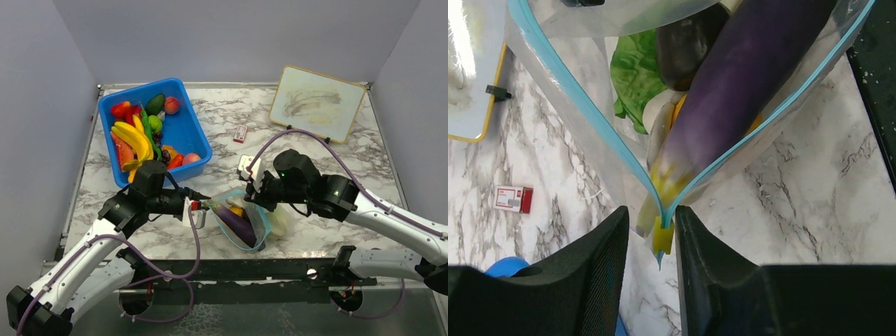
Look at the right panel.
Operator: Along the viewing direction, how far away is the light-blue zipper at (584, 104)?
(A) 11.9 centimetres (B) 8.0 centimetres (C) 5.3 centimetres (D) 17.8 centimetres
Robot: (A)
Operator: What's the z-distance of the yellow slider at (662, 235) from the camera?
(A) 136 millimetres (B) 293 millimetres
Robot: (A)
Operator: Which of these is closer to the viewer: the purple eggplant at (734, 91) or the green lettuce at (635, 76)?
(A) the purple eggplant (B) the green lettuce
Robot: (A)
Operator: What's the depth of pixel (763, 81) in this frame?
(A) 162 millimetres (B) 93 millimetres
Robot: (A)
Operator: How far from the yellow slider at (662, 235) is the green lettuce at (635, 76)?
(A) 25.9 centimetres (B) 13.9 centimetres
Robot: (B)
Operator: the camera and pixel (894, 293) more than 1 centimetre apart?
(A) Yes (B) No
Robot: (A)
